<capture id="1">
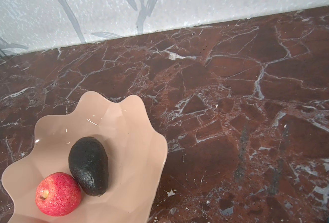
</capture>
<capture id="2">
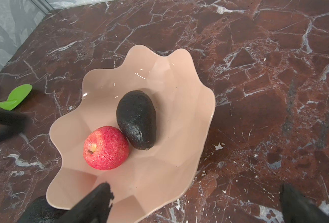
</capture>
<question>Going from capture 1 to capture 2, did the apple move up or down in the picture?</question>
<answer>Up.</answer>
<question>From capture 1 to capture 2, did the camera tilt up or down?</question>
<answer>Down.</answer>
